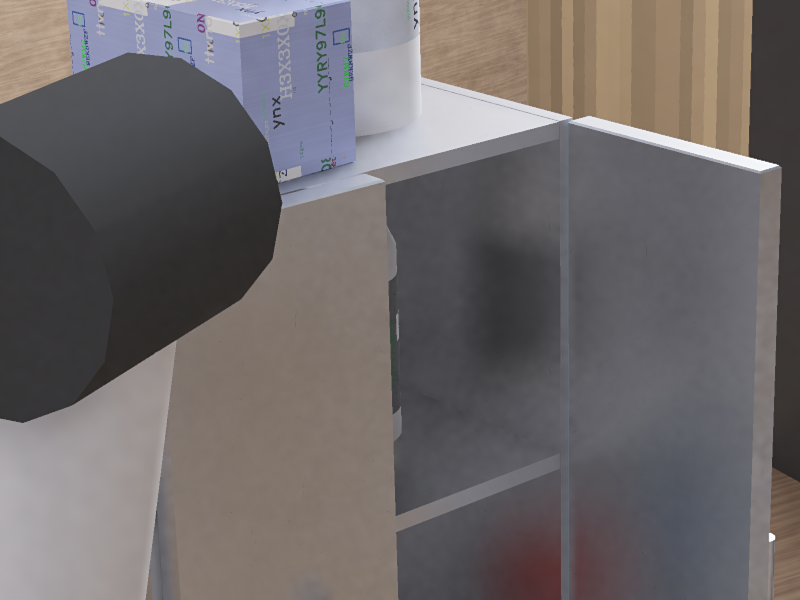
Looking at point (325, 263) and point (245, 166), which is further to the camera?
point (325, 263)

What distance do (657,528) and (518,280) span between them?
141 mm

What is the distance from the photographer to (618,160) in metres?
1.027

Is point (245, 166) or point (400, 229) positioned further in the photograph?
point (400, 229)

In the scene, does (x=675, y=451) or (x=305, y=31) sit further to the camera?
(x=675, y=451)

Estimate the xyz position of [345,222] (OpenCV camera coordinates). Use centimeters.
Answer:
(-2.4, -3.4, 95.6)

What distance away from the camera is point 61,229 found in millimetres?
640

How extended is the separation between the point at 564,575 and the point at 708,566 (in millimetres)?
105

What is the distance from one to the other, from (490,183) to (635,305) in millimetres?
106

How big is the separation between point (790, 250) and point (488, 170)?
806 millimetres

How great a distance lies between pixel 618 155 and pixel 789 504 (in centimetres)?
89.7

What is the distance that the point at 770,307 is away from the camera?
3.239 feet

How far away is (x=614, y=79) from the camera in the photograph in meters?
4.707

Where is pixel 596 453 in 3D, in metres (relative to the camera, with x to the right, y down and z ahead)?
(0.098, 0.076, 1.090)

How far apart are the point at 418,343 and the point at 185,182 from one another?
508 millimetres

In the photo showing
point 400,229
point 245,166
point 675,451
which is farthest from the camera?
point 400,229

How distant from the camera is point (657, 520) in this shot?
106.7cm

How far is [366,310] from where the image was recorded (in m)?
0.976

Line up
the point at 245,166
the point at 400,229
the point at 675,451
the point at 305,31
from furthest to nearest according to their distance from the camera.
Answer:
the point at 400,229
the point at 675,451
the point at 305,31
the point at 245,166

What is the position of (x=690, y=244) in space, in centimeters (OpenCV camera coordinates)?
(13.3, -2.5, 100.3)

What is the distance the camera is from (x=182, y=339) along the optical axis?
91.4 centimetres

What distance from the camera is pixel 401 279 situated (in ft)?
3.851

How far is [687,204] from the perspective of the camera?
999 mm
